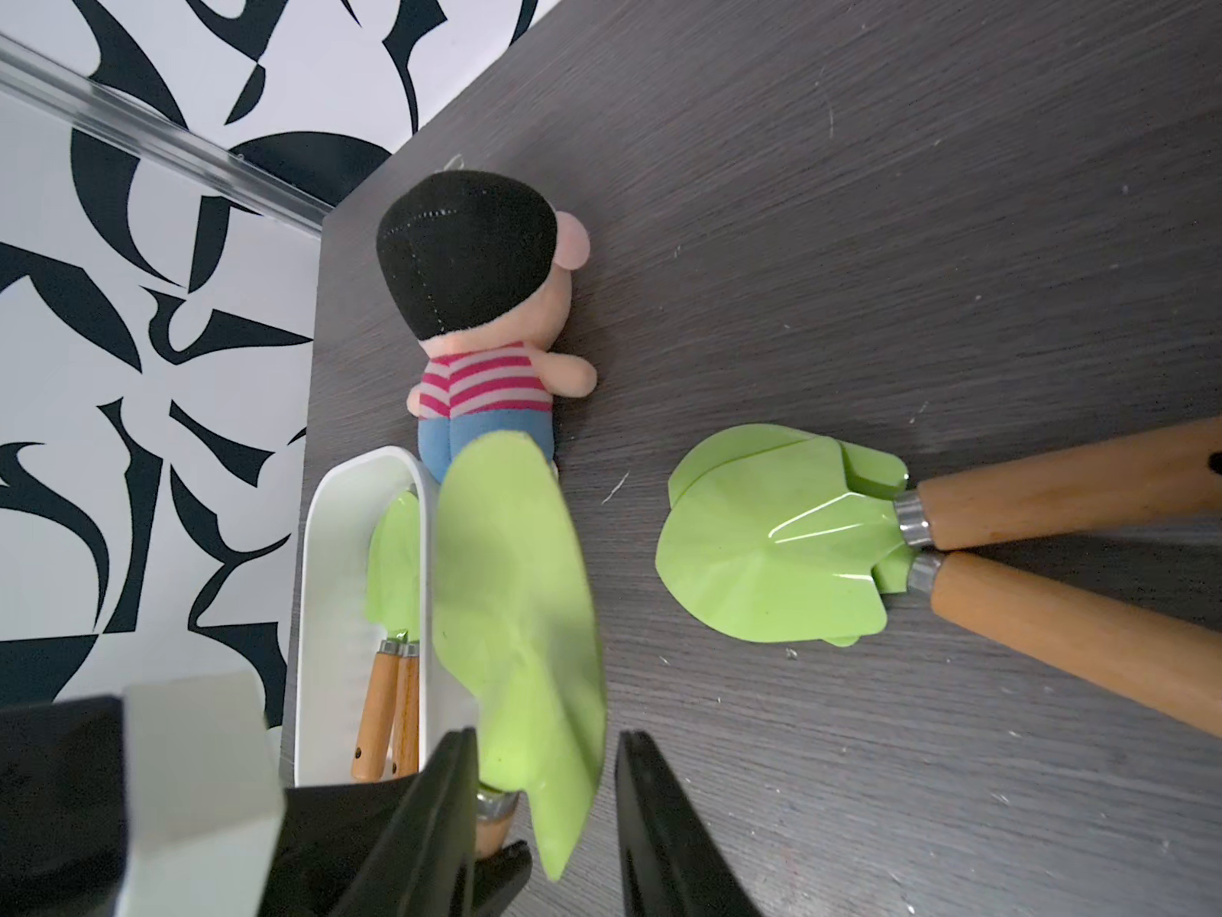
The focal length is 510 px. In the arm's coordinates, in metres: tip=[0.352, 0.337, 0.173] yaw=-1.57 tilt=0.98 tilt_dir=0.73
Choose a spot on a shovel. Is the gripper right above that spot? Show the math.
Shovel: pixel (777, 542)
Where the gripper would land: (839, 663)
Gap right in the picture ~ -0.014 m
Gap up in the picture ~ 0.044 m
Picture right, in the arm's axes = (cos(yaw), sin(yaw)) = (cos(-1.57), sin(-1.57)) = (0.001, -1.000)
Picture up, in the arm's axes = (-sin(yaw), cos(yaw)) = (1.000, 0.001)
Move = gap right * picture right + gap up * picture up = -0.014 * (0.001, -1.000) + 0.044 * (1.000, 0.001) = (0.044, 0.014) m
Target = tip + move = (0.352, 0.337) + (0.044, 0.014) = (0.396, 0.351) m
Distance to move = sqrt(0.044**2 + 0.014**2) = 0.046 m
Lined up (within 0.02 m)? 0.046 >= 0.02, so no
